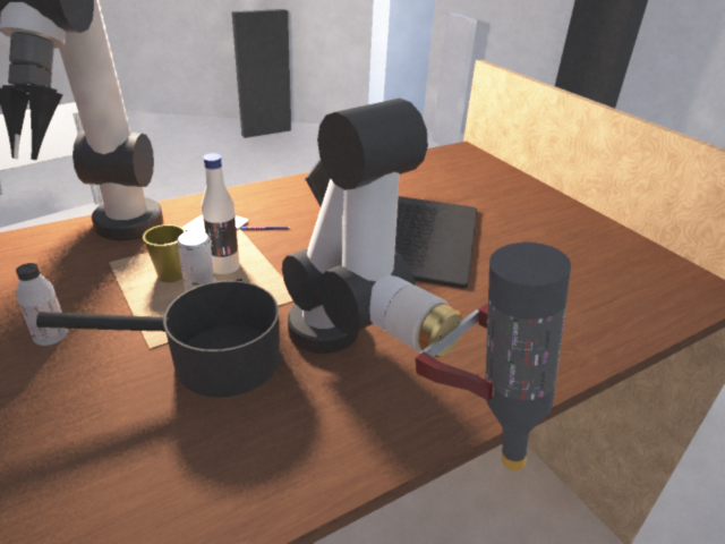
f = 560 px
Q1. Find the distance between point (125,213) and the camera. In centimetres, please. Round it.
A1. About 117 cm

Q2. Compute the depth difference, point (182,258) minus the bottle at (525,339). In centimetres, please. Round it.
A2. About 39 cm

Q3. Which is the more faraway one, point (474,228) or the cup at (164,254)?
A3. Point (474,228)

Q4. Point (282,226) is it farther from camera than point (160,540)?
A4. Yep

Q5. distance from camera to point (534,298), in centimetres? Round it.
A5. About 52 cm

Q6. does point (597,202) sit further than 200 cm away from the lens
A6. Nope

